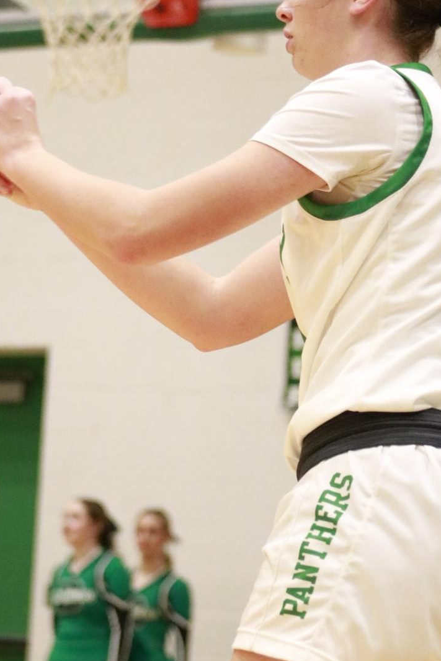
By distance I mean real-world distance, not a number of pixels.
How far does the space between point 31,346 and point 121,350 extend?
0.77 meters

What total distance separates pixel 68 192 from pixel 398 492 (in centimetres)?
67

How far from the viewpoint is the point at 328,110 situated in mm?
3748

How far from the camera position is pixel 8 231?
19045mm

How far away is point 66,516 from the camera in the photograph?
1703 centimetres

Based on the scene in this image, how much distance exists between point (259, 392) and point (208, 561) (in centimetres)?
103

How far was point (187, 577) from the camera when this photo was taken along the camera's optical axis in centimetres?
1760

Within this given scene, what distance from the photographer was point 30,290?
1885 cm

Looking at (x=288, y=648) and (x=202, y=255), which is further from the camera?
(x=202, y=255)

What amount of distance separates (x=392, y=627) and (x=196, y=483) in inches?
559

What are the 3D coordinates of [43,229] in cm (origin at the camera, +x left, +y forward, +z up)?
(112, 1890, 64)

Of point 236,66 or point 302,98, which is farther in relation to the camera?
point 236,66

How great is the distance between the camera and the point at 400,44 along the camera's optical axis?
418 cm

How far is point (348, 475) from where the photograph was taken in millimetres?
3597

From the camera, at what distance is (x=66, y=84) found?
13181 mm

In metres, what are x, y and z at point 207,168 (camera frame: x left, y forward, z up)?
(0.02, 3.68, 0.20)

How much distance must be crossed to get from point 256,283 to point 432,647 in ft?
3.66

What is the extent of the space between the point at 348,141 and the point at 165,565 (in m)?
13.4

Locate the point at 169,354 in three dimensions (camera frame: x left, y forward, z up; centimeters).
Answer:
(31, 1803, -15)

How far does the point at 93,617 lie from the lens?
16471 mm

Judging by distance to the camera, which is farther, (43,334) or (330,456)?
(43,334)
